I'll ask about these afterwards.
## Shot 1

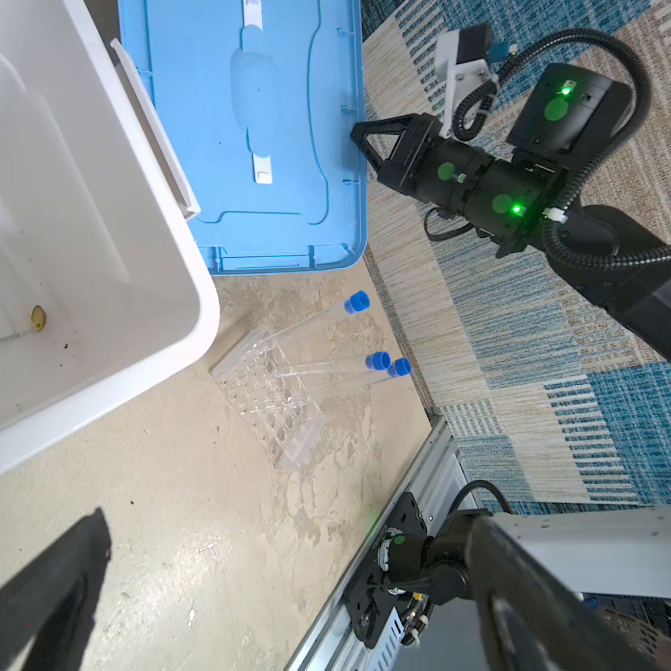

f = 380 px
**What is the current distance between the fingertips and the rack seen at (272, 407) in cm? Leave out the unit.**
35.5

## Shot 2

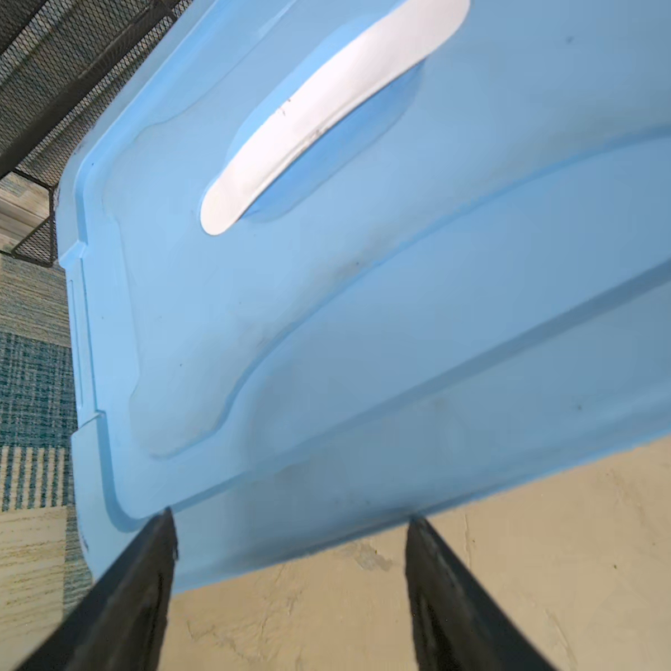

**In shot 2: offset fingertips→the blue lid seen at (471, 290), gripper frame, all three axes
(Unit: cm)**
5.0 right, then 5.1 up, then 3.0 forward

